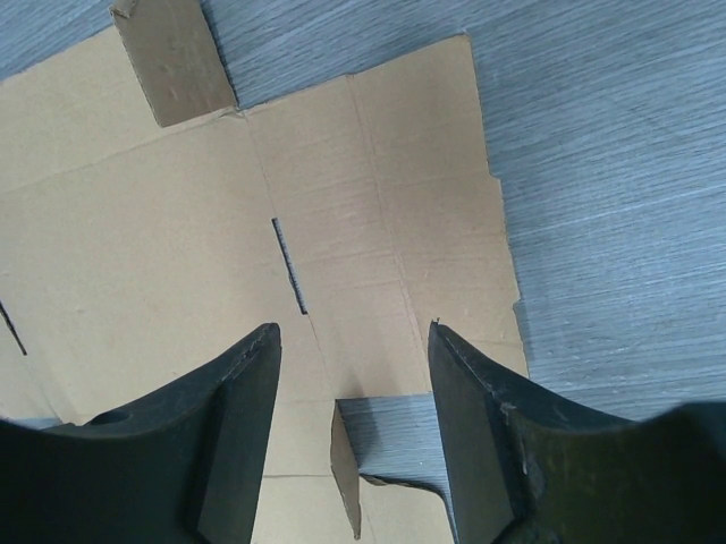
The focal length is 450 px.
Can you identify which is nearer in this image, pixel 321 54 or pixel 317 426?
pixel 321 54

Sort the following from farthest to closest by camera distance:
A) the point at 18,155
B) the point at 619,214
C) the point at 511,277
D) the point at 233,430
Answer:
the point at 18,155 → the point at 511,277 → the point at 619,214 → the point at 233,430

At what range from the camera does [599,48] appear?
0.184 metres

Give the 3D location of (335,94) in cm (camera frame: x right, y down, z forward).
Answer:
(-1.1, -9.1, 22.0)

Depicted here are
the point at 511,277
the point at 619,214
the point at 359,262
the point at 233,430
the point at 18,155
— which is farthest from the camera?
the point at 18,155

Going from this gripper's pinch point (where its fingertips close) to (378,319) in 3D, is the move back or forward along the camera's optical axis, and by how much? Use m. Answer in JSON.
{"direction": "forward", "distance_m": 0.107}

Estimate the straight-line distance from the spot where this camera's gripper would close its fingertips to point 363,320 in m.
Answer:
0.111

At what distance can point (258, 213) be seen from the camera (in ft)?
0.837

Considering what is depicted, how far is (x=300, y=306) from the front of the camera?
0.268 m

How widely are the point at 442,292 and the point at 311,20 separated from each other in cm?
15.1

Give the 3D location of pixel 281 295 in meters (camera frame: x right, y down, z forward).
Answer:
(-0.045, 0.011, 0.269)

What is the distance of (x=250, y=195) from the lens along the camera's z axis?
0.252 metres

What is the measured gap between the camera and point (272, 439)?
313 millimetres

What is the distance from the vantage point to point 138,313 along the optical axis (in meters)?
0.307

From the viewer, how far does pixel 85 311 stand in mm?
321

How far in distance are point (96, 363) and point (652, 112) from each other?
38.2 cm

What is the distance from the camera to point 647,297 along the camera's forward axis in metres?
0.212

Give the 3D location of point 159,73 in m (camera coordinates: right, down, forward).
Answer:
(-0.085, -0.088, 0.189)

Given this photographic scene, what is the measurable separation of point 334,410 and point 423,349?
0.252 ft

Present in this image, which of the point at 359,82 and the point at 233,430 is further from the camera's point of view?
the point at 359,82

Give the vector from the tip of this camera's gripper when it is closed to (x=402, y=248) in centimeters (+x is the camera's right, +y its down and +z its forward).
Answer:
(2.6, -3.3, 8.9)

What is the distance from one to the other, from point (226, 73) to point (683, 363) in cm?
27.5

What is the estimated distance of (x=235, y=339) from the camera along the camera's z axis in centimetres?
29.1

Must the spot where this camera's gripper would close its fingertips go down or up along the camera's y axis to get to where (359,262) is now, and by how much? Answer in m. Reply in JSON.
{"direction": "up", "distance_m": 0.026}

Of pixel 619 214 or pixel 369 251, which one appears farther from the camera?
pixel 369 251

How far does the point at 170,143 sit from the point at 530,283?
0.213 m

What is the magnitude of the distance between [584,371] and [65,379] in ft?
1.234
